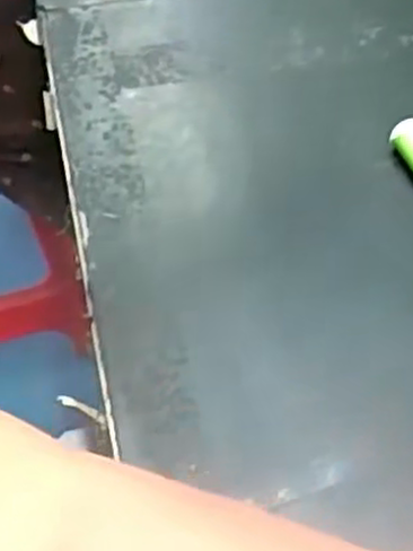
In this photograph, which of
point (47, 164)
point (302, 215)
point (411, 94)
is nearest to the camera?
point (302, 215)

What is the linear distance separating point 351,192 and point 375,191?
11 millimetres

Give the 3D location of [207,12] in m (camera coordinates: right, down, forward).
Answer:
(0.000, -0.134, 0.419)

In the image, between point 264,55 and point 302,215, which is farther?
point 264,55

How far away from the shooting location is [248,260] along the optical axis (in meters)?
0.33

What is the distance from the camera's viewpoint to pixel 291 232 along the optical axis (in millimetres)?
334

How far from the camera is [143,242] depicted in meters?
0.33

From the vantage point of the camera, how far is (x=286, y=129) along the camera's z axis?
0.37 m

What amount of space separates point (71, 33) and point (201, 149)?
10.2cm

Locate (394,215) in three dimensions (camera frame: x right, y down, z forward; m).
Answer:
(0.078, -0.025, 0.338)

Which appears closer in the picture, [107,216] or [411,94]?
[107,216]

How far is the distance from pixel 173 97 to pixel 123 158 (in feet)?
0.14

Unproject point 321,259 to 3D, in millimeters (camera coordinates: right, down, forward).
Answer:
(45, -7, 325)

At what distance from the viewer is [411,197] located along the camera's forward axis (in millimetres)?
343

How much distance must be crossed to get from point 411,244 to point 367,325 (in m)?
0.04

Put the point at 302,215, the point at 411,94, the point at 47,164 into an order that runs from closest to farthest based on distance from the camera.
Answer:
the point at 302,215 → the point at 411,94 → the point at 47,164

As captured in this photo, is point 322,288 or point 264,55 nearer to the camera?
point 322,288

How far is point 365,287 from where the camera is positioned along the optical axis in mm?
318

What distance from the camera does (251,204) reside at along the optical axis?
1.131 ft

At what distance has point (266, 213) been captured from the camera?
13.42 inches

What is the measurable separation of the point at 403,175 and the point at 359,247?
4.7 cm

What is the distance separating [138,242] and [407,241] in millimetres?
109

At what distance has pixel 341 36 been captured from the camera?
0.40m
